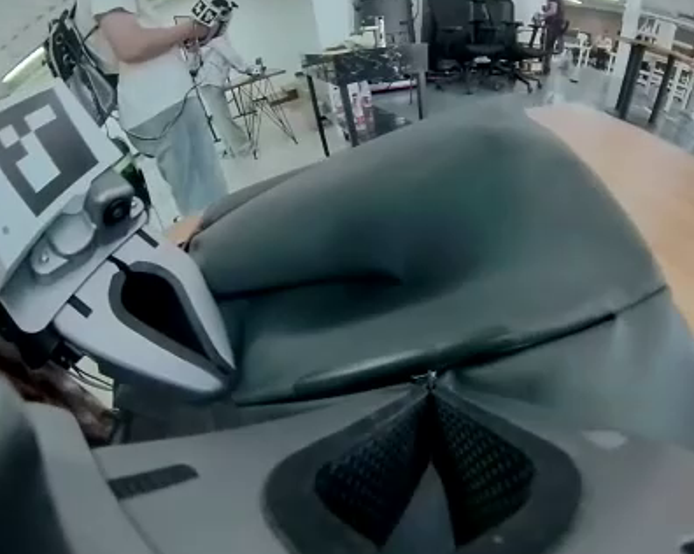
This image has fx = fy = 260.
Prompt: Who is nearer to the camera, the spot at column 446, row 72 or the spot at column 209, row 267?
Response: The spot at column 209, row 267.

Prompt: Assess if the spot at column 253, row 288 is at a larger distance from the camera than the spot at column 409, row 63. Yes or no?
Response: No.

Prompt: The spot at column 263, row 283 from the spot at column 253, row 288, distance? Answer in centimetres.
Response: 1.0 centimeters.

Prompt: I'd like to know how much farther the spot at column 486, row 35 is than the spot at column 263, row 283 from where the camera is. Answer in centimetres.
Response: 182.1 centimeters.

Prompt: Estimate, in the real 3D scene, the distance from the spot at column 239, row 274 to the spot at column 446, row 72. Answer in centimetres.
Response: 350.2 centimeters.

